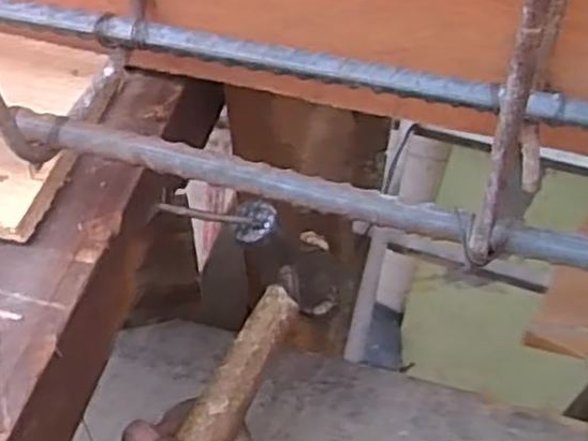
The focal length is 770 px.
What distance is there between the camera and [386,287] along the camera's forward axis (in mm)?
2411

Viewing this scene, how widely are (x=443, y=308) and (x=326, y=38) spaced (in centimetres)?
210.3

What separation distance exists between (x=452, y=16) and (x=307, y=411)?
30.2 cm

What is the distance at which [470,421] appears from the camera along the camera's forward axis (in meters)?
0.498

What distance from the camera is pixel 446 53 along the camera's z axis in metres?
0.305

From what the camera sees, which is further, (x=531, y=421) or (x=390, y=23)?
(x=531, y=421)

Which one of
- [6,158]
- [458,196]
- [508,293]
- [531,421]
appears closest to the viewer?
[6,158]

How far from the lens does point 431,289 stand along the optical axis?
2.386m

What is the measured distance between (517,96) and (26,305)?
7.93 inches

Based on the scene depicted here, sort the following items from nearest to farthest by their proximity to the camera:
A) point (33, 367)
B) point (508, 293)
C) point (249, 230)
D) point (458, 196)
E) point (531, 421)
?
point (33, 367), point (249, 230), point (531, 421), point (458, 196), point (508, 293)

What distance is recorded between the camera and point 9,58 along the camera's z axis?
0.348 meters

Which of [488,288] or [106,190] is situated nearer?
[106,190]

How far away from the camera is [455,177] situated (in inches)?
70.34

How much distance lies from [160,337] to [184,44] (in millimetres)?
283

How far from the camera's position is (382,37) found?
1.004 feet

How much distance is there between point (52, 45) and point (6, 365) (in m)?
0.149

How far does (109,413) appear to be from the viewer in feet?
1.682

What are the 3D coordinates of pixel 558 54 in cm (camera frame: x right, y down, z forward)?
(10.1, -6.4, 28.9)

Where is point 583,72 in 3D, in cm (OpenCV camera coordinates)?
(11.2, -5.7, 29.2)

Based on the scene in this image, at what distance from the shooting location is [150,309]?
1.696 feet

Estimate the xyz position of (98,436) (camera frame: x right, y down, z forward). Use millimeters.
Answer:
(-127, 140, 505)

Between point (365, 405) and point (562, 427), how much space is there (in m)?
0.130

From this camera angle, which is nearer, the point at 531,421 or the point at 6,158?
the point at 6,158
